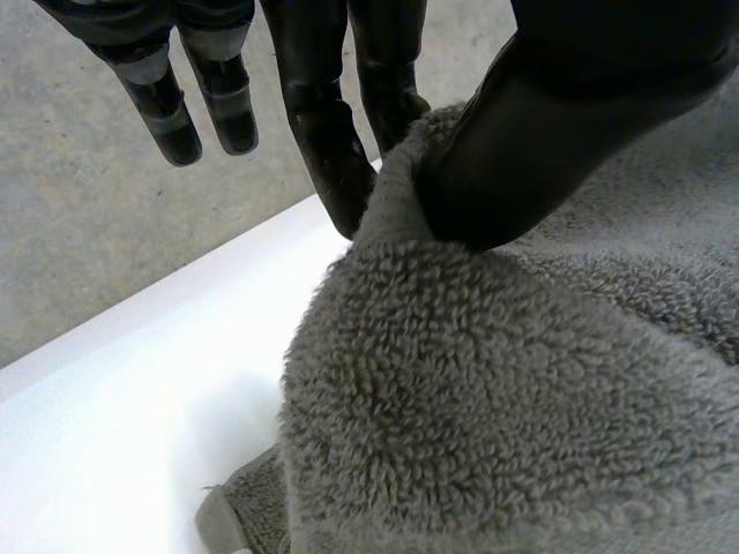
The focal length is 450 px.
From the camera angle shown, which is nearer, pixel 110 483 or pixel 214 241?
pixel 110 483

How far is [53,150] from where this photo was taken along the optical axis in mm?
520

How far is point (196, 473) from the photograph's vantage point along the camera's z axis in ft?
0.940

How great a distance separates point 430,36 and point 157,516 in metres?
0.792

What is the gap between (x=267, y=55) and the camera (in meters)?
0.633

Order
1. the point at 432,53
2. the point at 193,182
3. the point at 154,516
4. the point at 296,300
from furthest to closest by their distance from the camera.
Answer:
1. the point at 432,53
2. the point at 193,182
3. the point at 296,300
4. the point at 154,516

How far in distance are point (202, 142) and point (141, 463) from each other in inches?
17.30

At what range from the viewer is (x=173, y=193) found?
0.600m

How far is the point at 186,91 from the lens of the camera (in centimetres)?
58.3

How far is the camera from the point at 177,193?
1.976ft

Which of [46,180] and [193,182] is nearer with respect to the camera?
[46,180]

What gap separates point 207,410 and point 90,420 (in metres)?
0.104

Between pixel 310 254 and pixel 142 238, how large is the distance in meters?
0.253

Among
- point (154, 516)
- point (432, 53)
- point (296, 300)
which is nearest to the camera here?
point (154, 516)

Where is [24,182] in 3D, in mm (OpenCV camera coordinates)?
(-394, -112, 511)

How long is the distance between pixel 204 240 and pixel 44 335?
224 mm

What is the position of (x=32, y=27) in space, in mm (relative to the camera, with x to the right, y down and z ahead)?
(-368, -277, 490)

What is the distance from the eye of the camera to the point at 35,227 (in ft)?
1.721

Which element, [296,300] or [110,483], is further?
[296,300]

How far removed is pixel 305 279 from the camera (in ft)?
1.452

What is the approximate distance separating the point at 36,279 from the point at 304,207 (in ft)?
1.132

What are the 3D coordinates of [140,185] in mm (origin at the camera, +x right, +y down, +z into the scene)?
(-295, -123, 576)

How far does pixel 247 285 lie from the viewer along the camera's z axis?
1.563 ft
